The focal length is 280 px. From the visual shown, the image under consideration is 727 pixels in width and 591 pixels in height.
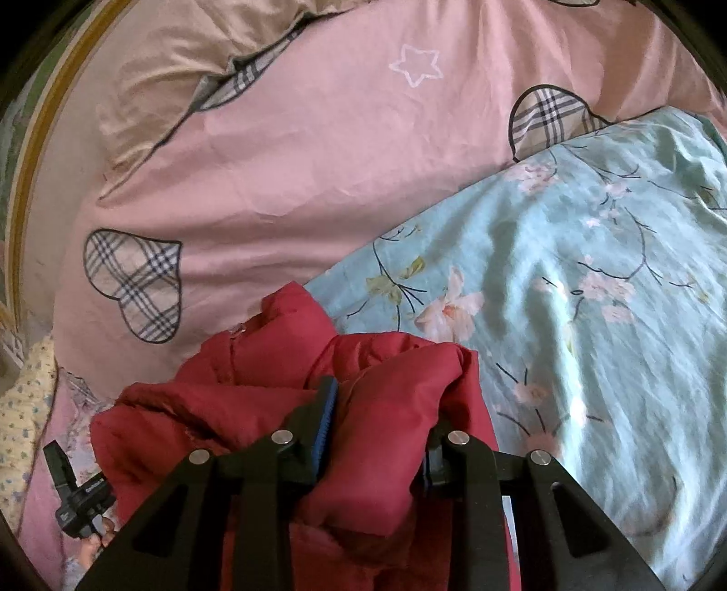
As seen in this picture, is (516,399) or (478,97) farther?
(478,97)

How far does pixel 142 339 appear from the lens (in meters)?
0.34

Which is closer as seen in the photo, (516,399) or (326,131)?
(516,399)

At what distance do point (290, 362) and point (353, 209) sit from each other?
0.543ft

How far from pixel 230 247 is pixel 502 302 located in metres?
0.29

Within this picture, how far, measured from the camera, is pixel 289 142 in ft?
0.78

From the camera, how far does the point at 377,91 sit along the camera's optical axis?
22.3 centimetres

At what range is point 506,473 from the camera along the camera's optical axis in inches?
2.56

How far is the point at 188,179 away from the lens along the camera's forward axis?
0.780 ft

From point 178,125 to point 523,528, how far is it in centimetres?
42.1

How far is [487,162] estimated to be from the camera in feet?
0.86

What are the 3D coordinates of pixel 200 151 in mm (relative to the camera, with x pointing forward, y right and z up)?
(227, -182, 173)

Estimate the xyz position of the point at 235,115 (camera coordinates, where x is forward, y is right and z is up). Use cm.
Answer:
(21.7, -14.0, 20.6)

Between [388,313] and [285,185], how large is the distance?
165 millimetres

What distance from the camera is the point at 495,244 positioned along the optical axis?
227 mm

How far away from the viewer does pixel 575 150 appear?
0.702 ft

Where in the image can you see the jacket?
(255, 391)

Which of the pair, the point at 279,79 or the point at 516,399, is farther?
the point at 279,79
